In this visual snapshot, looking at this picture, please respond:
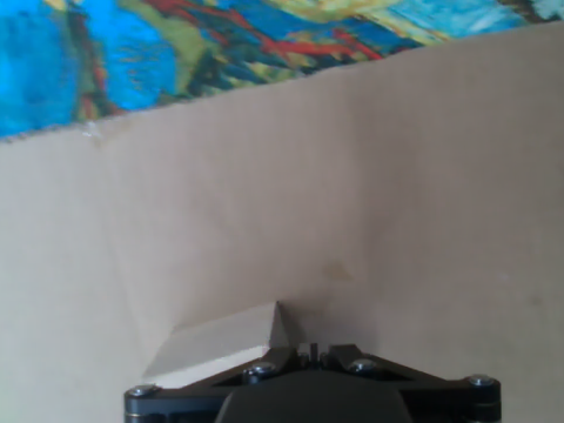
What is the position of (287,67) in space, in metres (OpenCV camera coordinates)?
(0.003, -0.076, 0.279)

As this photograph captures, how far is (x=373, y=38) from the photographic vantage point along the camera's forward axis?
0.902 feet

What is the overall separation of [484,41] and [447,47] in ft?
0.065

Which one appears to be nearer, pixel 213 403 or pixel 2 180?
pixel 213 403

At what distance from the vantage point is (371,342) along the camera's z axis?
29.1 centimetres

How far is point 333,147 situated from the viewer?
0.279 m

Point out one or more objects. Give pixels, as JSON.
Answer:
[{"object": "small block", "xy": [219, 342]}]

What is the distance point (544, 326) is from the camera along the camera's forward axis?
0.939ft

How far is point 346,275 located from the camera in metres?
0.286

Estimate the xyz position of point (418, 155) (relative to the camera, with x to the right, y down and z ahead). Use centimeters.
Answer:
(7.3, -3.0, 27.7)

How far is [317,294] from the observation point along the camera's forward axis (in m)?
0.288

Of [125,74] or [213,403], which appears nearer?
[213,403]

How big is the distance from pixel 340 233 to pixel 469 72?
108mm

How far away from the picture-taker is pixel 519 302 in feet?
0.934

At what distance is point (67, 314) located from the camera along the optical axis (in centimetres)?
29.5

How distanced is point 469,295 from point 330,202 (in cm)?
9.2

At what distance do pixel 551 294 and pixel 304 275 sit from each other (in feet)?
0.447
